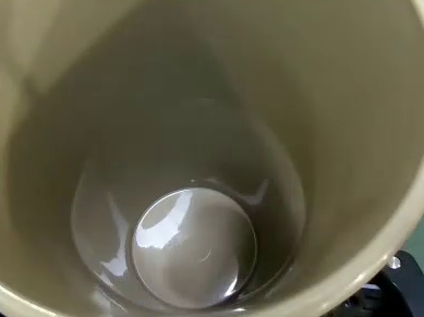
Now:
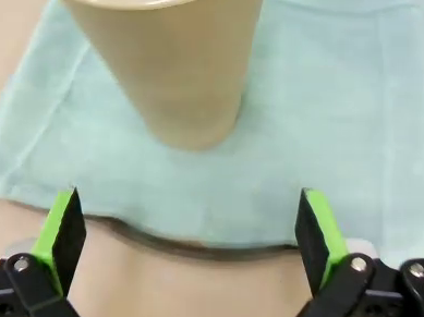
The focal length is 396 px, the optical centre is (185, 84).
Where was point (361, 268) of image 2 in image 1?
on the gripper
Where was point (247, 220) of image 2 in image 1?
out of view
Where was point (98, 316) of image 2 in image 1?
out of view
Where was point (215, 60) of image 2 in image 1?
out of view
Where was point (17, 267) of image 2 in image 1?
on the gripper
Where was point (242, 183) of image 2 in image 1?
out of view
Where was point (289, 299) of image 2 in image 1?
out of view
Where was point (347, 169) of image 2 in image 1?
out of view
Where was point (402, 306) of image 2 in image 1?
on the gripper
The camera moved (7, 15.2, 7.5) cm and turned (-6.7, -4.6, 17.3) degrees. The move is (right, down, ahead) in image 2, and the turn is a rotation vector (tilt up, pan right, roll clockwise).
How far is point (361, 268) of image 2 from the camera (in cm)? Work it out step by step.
In image 1: it moves with the camera, so can't triangulate
Estimated depth ≈ 8.8 cm
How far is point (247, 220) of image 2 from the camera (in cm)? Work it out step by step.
In image 1: out of view, so can't triangulate
Estimated depth ≈ 23.2 cm
